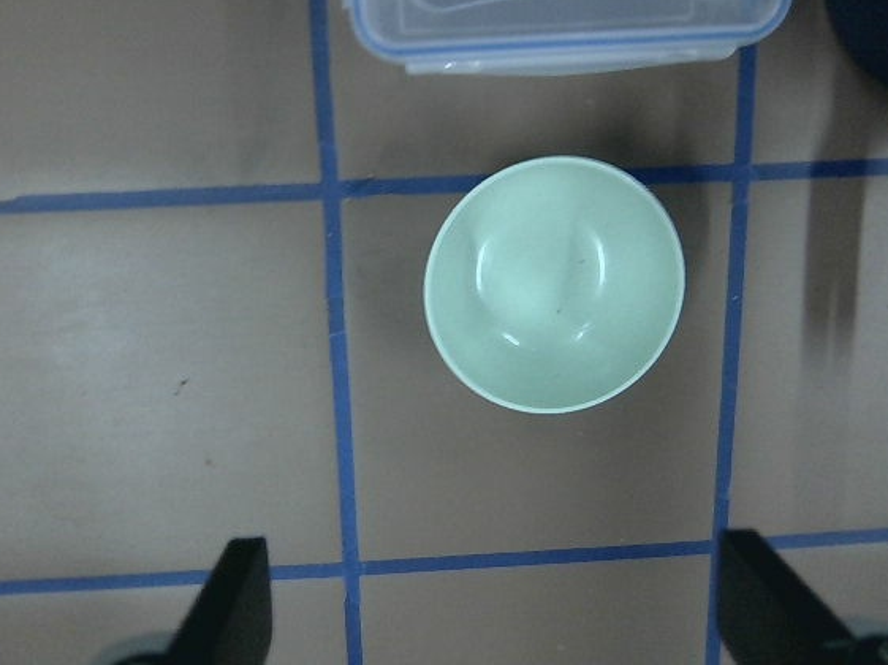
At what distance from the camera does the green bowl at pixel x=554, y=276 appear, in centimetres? 43.3 centimetres.
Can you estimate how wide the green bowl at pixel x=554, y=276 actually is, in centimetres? 13.5 centimetres.
